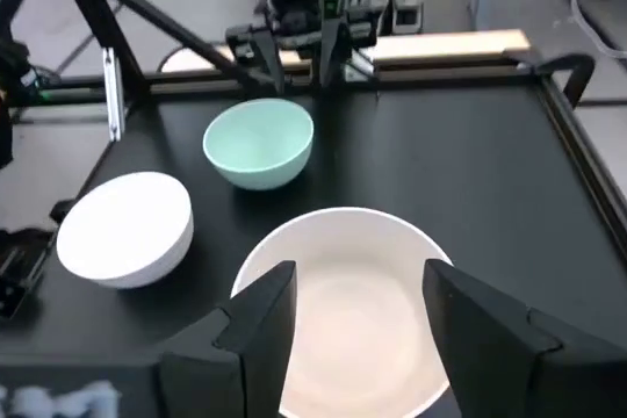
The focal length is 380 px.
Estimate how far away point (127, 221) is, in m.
0.481
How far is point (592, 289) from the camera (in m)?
0.415
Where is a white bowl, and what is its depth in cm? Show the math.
Position in the image: (124, 238)
Opposite edges: (59, 229), (192, 229)
Apparent span = 192 − 59 = 133 px
True span ≈ 15.2 cm
Depth = focal length × true span ÷ apparent span = 380 × 15.2 ÷ 133 = 43.4 cm
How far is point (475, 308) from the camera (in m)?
0.076
